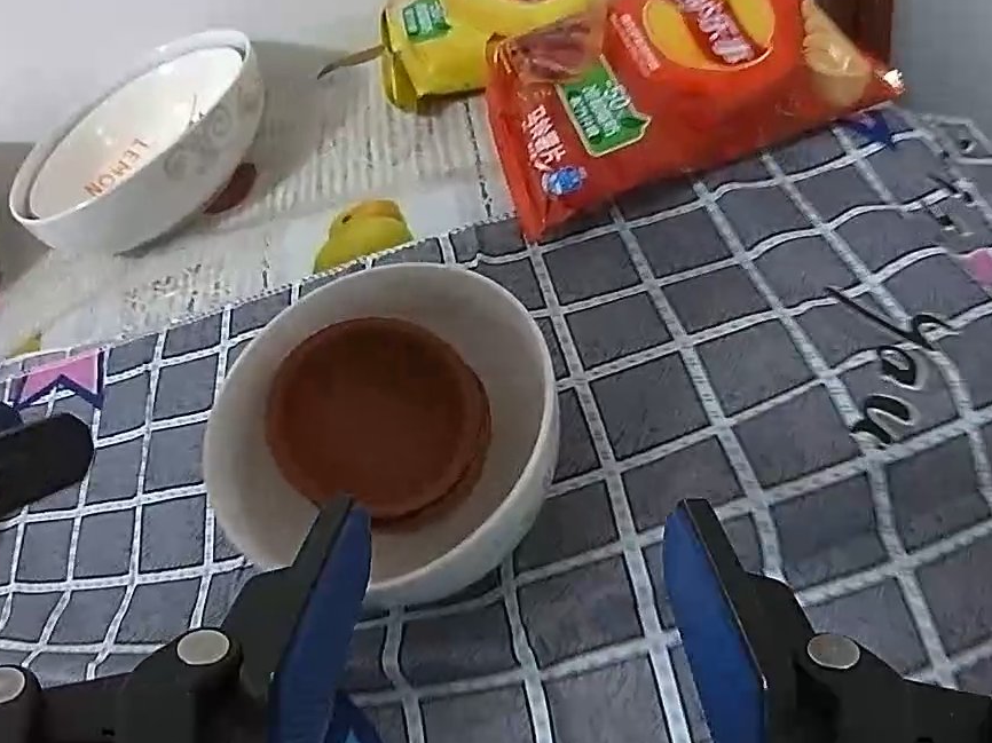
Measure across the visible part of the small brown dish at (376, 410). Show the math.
Physical span ≈ 7.7 cm
Edges: (271, 381), (485, 454)
Apparent span = √((485 − 271)² + (454 − 381)²) = 226 px
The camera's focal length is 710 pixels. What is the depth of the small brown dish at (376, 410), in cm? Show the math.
Depth = focal length × physical span / apparent span = 710 × 7.7 / 226 = 24.2 cm
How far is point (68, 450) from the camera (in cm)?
15.2
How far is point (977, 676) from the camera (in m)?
0.169
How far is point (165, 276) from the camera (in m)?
0.375
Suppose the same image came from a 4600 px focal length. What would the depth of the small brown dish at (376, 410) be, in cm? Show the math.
Depth = focal length × physical span / apparent span = 4600 × 7.7 / 226 = 156.7 cm
